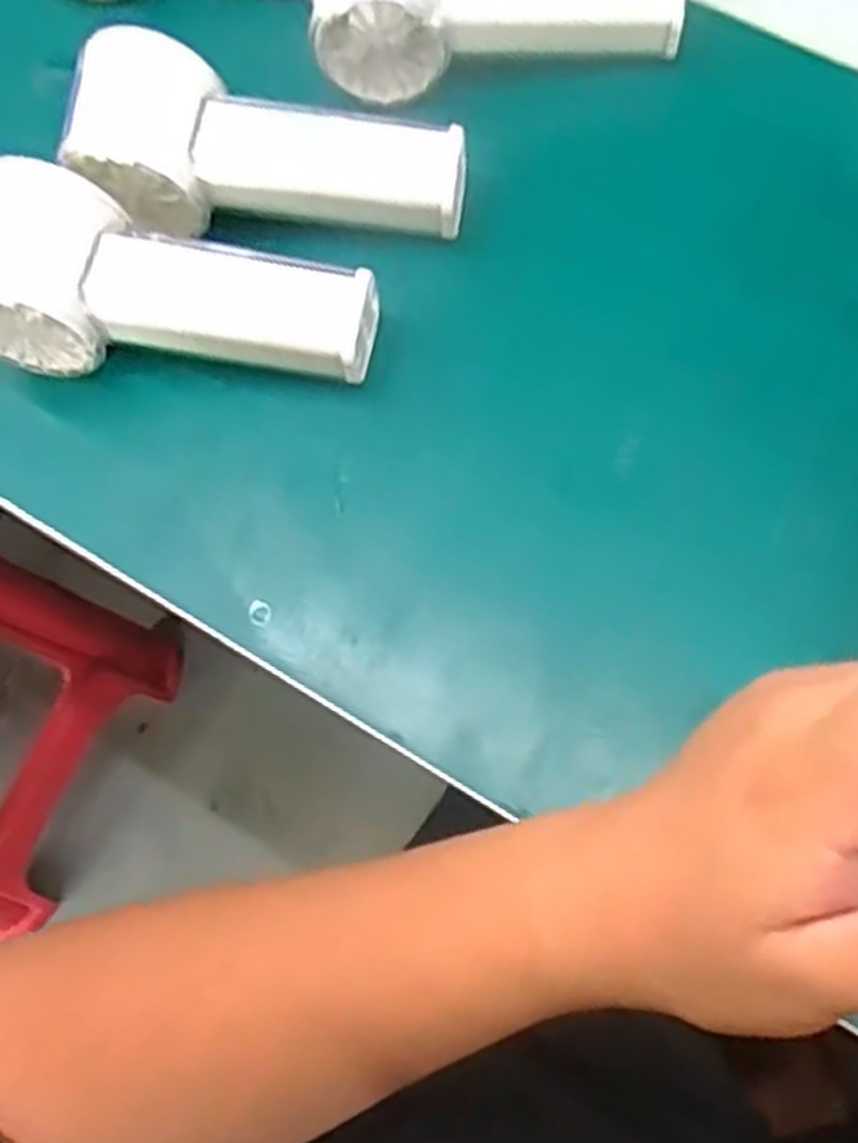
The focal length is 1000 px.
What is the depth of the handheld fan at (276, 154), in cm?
39.8
